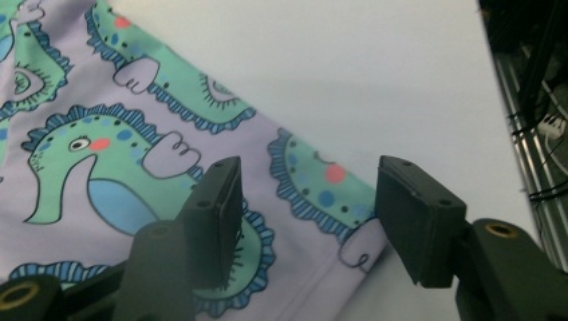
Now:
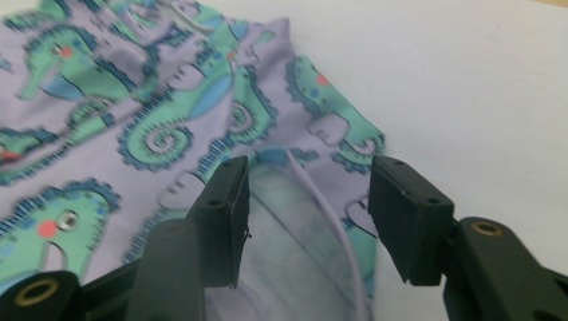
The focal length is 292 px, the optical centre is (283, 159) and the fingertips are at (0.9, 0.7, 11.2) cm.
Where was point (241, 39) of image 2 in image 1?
out of view
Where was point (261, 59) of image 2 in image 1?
[49, 12]
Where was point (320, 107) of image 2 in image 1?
[123, 53]
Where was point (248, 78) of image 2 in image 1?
[32, 36]
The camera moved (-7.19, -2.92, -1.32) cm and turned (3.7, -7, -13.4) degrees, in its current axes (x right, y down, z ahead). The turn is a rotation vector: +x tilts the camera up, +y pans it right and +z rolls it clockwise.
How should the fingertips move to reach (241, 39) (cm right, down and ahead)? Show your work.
Same point in image 1: out of view, so can't triangulate
Estimated depth ≈ 20.6 cm
Right of the camera = (x − centre x) × depth / focal length = (241 − 283) × 20.6 / 292 = -3.0 cm
Down from the camera = (y − centre y) × depth / focal length = (39 − 159) × 20.6 / 292 = -8.5 cm
Offset = (right, down, depth) − fingertips = (-3.0, -8.5, 20.6) − (0.9, 0.7, 11.2) = (-3.9, -9.2, 9.4) cm
Is that point where the fingertips would close? no
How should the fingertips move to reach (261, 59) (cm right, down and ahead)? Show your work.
Same point in image 1: (49, 12)
Lens distortion: small
With the camera's turn undone = (49, 12) rotated by (-3.7, 7, 13.4) degrees = (141, 4)
Shift in x = 141 − 261 = -120 px
Pixels from centre = 141 − 283 = -142 px
Depth = (focal length × move right − pixels from centre × move ahead) / shift = (292 × (-7.19) − (-142) × (-1.32)) / (-120) = (-2099.48 − 187.44) / (-120) = -2286.92 / (-120) = 19.1 cm
Right of the camera = (x − centre x) × depth / focal length = (261 − 283) × 19.1 / 292 = -1.4 cm
Down from the camera = (y − centre y) × depth / focal length = (59 − 159) × 19.1 / 292 = -6.5 cm
Offset = (right, down, depth) − fingertips = (-1.4, -6.5, 19.1) − (0.9, 0.7, 11.2) = (-2.3, -7.2, 7.9) cm
Is that point where the fingertips would close? no
